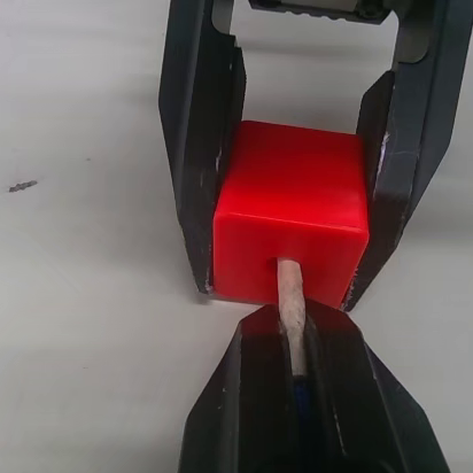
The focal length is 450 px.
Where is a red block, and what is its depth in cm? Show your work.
Pixel: (292, 201)
Opposite edges: (217, 207), (368, 226)
Apparent span = sqrt((368 - 217)^2 + (226 - 207)^2) = 152 px
True span: about 2.9 cm
Depth = focal length * true span / apparent span = 450 * 2.9 / 152 = 8.6 cm
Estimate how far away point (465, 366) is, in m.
0.099
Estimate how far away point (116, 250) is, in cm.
11.2
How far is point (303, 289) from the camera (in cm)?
9.9
